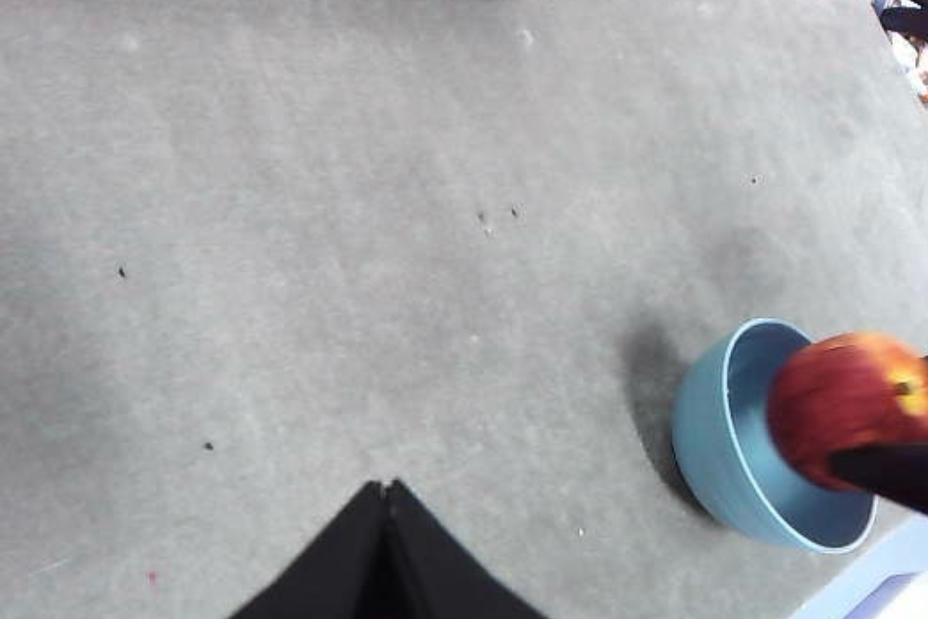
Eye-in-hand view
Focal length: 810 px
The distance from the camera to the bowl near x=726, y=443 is 0.378 metres.
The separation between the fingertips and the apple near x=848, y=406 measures 0.328 metres.
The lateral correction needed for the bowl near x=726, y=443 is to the right.
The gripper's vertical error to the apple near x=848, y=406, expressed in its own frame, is 0.086 metres down.
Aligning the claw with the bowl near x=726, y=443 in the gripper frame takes 0.159 metres right and 0.105 metres down.
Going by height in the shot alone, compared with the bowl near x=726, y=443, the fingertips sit lower.
